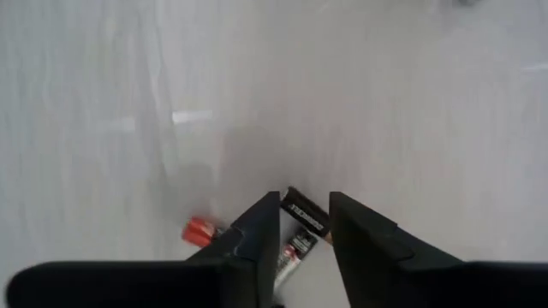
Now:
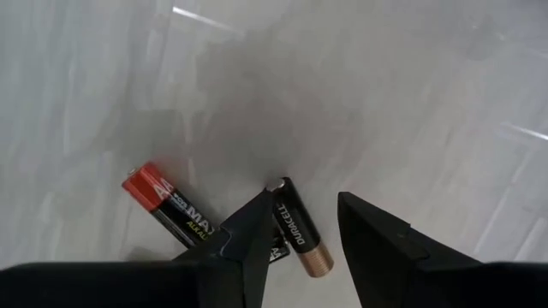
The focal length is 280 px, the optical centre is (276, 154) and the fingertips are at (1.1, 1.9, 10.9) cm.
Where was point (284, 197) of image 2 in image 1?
[292, 200]
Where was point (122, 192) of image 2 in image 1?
[180, 240]
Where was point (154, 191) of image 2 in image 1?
[204, 232]
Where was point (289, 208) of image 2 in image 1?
[300, 205]
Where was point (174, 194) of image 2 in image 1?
[216, 229]
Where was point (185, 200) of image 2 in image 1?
[221, 229]
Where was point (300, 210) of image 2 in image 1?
[310, 205]
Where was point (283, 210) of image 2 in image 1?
[295, 208]
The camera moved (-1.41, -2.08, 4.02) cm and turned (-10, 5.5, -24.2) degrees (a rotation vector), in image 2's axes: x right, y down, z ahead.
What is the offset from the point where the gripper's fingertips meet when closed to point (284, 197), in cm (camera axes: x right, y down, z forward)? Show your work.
Same point in image 1: (292, 200)
Lens distortion: small
With the camera's turn undone = (292, 200) rotated by (10, -5.5, 24.2) degrees = (256, 149)
Disparity in y = 149 - 197 = -48 px
Pixels from centre = 149 - 154 = -5 px
Depth = (focal length * move down - pixels from centre * move ahead) / disparity = (280 * (-2.08) - (-5) * 4.02) / (-48) = (-582.4 - (-20.1)) / (-48) = -562.3 / (-48) = 11.7 cm
Right of the camera = (x - centre x) * depth / focal length = (284 - 276) * 11.7 / 280 = 0.3 cm
Down from the camera = (y - centre y) * depth / focal length = (197 - 154) * 11.7 / 280 = 1.8 cm
Offset = (right, down, depth) - fingertips = (0.3, 1.8, 11.7) - (1.1, 1.9, 10.9) = (-0.8, -0.1, 0.8) cm
Between the fingers? maybe
